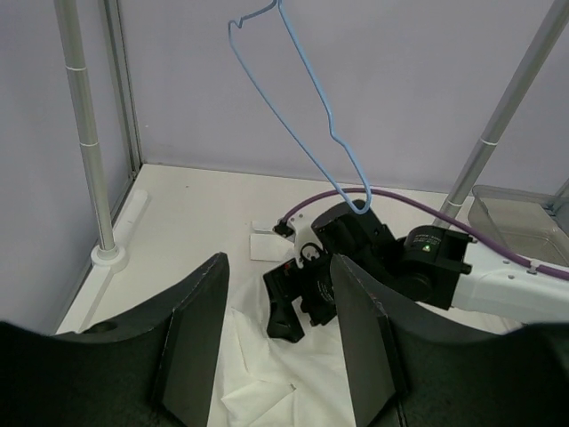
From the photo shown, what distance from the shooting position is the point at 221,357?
525 millimetres

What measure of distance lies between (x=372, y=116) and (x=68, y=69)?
638mm

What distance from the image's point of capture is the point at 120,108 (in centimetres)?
75.4

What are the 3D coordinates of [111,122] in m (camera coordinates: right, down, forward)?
(-0.370, -0.201, 0.731)

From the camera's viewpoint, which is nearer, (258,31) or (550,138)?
(258,31)

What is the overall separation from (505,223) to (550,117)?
0.911ft

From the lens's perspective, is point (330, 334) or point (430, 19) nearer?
point (330, 334)

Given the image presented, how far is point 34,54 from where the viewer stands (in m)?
0.457

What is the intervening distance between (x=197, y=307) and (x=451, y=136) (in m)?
0.920

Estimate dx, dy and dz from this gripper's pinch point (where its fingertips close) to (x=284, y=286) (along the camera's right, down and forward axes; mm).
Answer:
(1, 74, 316)

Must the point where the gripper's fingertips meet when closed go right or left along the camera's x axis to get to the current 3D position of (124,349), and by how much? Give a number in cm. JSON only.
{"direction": "left", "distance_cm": 2.3}

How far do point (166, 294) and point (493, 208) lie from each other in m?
0.974

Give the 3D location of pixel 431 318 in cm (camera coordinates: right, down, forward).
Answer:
(3.4, 2.4, 8.0)

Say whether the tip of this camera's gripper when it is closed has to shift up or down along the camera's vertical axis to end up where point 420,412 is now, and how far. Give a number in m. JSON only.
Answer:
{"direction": "down", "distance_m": 0.016}

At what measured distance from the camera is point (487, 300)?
335mm

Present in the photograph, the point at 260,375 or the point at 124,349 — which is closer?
the point at 124,349

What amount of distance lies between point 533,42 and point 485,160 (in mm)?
135

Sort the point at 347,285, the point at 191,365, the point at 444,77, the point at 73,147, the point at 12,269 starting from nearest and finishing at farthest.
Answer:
the point at 191,365 < the point at 347,285 < the point at 12,269 < the point at 73,147 < the point at 444,77

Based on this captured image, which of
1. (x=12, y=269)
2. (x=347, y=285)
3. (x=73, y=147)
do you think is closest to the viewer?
(x=347, y=285)

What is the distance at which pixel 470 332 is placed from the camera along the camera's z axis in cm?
6.8

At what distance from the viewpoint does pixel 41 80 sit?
47.5cm

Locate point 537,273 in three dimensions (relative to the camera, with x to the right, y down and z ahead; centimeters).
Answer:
(23.8, 5.4, 32.4)

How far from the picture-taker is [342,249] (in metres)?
0.395

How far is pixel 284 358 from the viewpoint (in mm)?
536

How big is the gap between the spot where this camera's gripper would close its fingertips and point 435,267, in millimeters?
247

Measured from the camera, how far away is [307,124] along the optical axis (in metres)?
0.840

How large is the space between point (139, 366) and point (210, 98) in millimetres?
802
